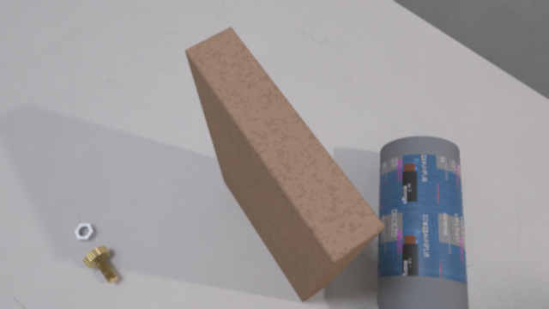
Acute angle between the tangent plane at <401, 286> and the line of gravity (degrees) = 48
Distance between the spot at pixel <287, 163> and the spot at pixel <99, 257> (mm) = 220
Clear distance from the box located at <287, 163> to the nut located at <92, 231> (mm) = 111
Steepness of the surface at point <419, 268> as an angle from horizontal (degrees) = 18
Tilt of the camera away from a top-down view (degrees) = 23
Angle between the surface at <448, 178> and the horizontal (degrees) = 24
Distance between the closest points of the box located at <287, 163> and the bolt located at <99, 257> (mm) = 105
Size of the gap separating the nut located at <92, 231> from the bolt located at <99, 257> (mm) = 15
